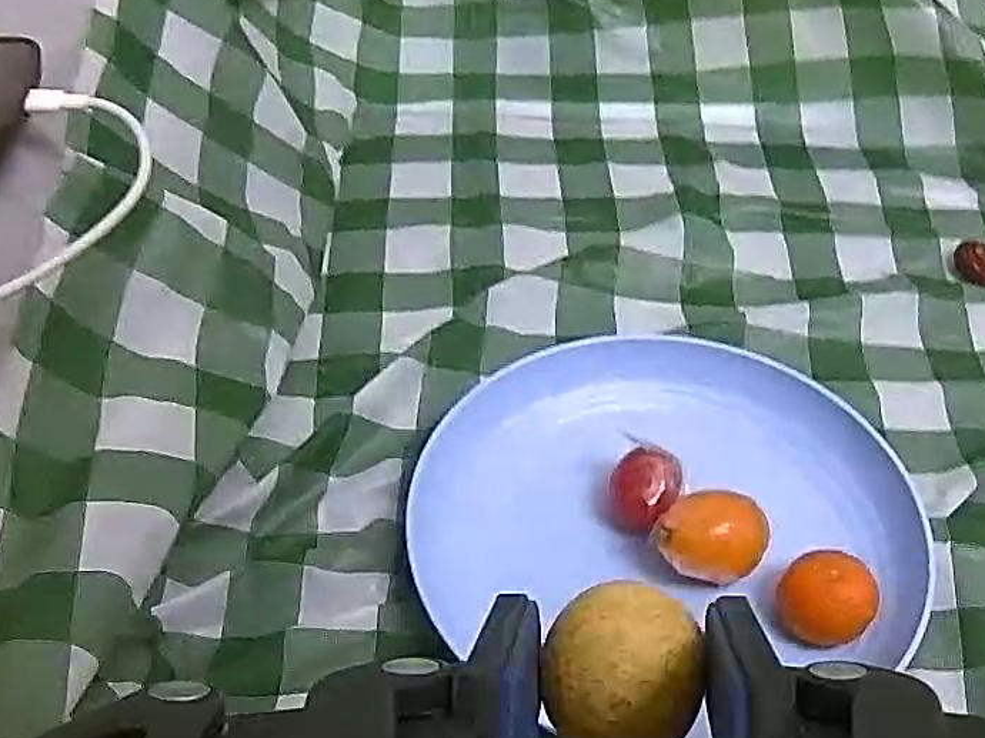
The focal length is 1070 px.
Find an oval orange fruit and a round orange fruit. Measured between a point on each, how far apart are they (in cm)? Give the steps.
Oval orange fruit: at (714, 531), depth ≈ 37.7 cm
Round orange fruit: at (828, 595), depth ≈ 37.0 cm
Offset across the image ≈ 4.7 cm
Depth offset = 37.7 - 37.0 = 0.7 cm
Straight-line distance = √(offset across the image² + depth offset²) = √(4.7² + 0.7²) = 4.8 cm
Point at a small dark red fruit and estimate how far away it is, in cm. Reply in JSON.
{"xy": [978, 264], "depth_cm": 54.1}
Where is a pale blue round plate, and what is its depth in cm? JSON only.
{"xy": [518, 467], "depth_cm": 41.6}
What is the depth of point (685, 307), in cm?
51.1
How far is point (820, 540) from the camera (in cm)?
40.9
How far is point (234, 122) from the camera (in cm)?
46.4
